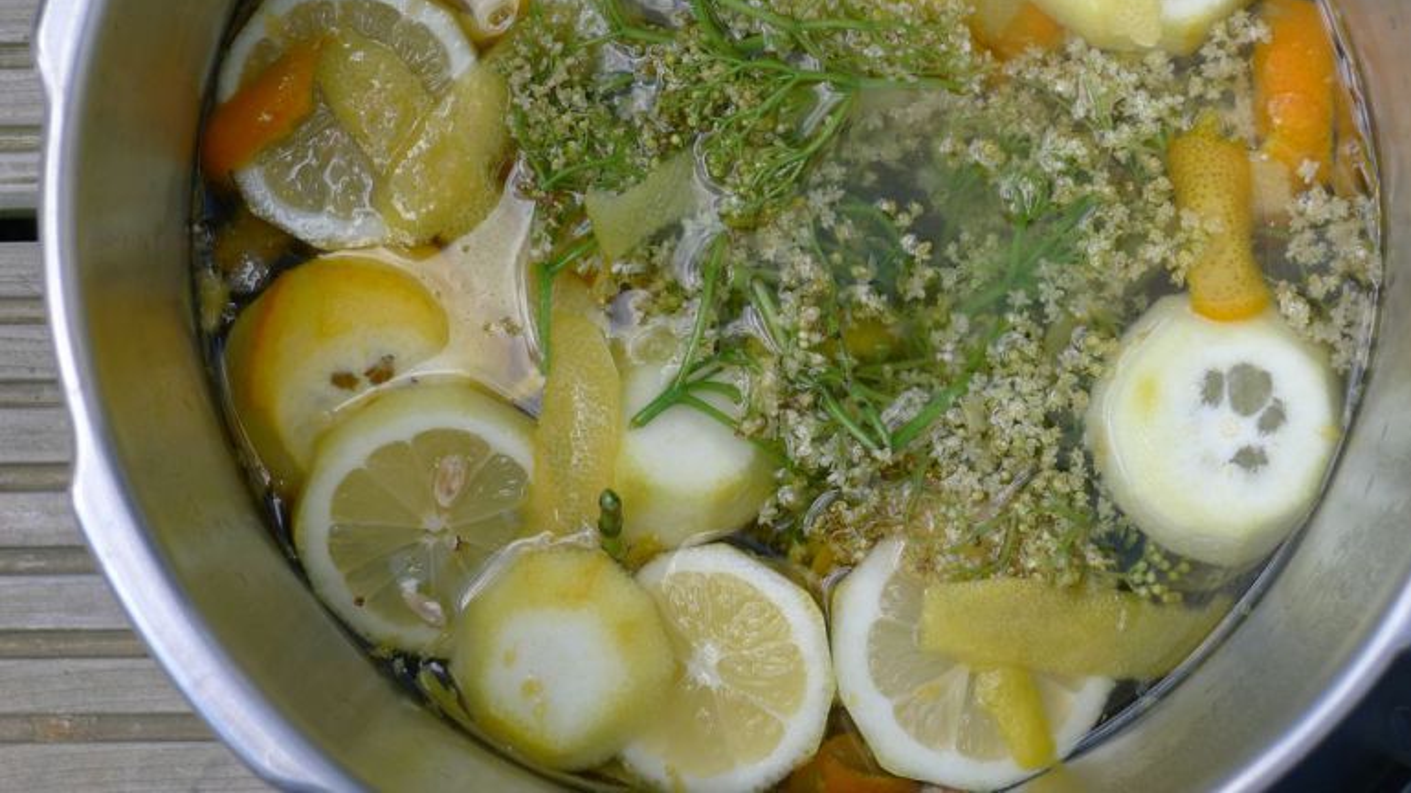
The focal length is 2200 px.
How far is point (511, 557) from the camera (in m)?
0.398
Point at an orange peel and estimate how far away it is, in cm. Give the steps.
Location: (1224, 223)
Edge pixels: (1200, 125), (1235, 318)
Span in pixels = √((1235 − 1200)² + (318 − 125)²) = 196 px
True span ≈ 3.5 cm
Depth = focal length × true span ÷ span in pixels = 2200 × 3.5 ÷ 196 = 39.3 cm
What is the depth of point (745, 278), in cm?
39.1
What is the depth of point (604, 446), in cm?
39.3
